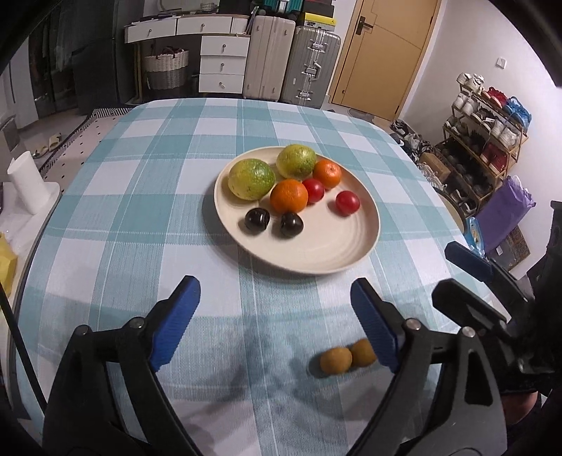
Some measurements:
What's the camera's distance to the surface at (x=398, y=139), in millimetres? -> 1514 mm
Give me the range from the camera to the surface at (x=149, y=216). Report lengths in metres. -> 0.216 m
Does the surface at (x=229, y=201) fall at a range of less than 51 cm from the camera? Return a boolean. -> True
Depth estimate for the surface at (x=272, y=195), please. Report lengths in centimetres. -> 23.6 cm
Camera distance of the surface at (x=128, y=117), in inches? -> 14.0 in
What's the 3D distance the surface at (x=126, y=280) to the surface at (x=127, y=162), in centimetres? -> 19.5 cm
